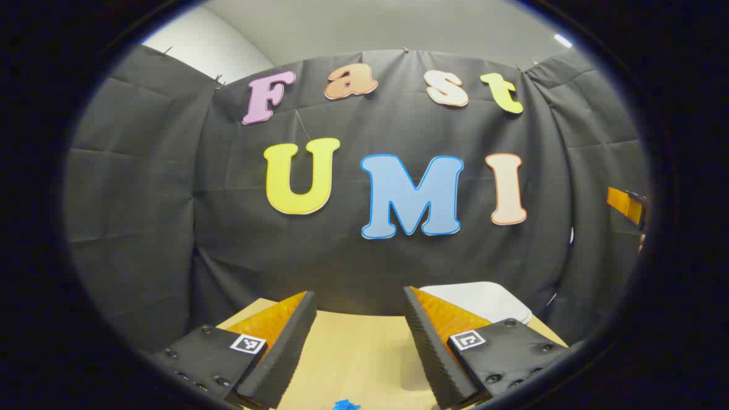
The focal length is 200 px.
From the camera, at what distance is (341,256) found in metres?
0.607

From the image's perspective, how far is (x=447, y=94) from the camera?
56.1cm

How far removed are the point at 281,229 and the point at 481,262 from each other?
69.7 centimetres

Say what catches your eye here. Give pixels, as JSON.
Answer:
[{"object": "wooden desktop", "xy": [356, 359]}]

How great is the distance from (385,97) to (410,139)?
0.644 ft

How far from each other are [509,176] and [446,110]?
1.106 feet

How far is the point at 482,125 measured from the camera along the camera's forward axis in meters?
0.549

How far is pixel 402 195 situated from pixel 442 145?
23.4 cm

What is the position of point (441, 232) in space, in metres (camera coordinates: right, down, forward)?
(0.234, 0.093, 0.563)

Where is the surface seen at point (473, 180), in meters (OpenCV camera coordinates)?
(0.351, -0.088, 0.558)

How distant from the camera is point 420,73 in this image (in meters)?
0.578

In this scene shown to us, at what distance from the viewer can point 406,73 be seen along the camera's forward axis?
1.904 feet

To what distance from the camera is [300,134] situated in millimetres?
607

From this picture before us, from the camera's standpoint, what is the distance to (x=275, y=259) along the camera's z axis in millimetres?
606

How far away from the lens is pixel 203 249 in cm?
60.0
